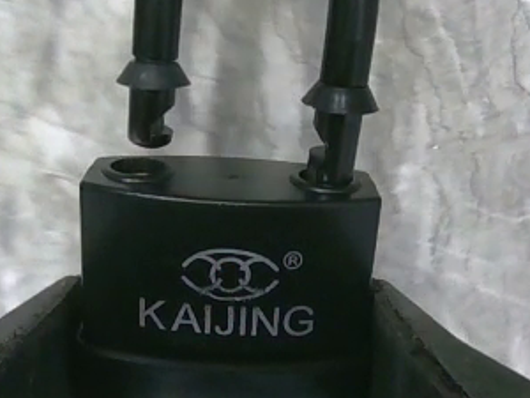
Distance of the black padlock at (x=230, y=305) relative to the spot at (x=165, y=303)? ~1.1 centimeters
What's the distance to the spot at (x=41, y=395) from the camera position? ~11.5 centimeters
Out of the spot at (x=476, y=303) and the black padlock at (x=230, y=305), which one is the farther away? the spot at (x=476, y=303)
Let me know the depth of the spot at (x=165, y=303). ~12.1 centimeters
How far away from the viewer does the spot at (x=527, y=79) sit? ~15.7 centimeters
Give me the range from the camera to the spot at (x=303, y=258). ~12.0 centimeters
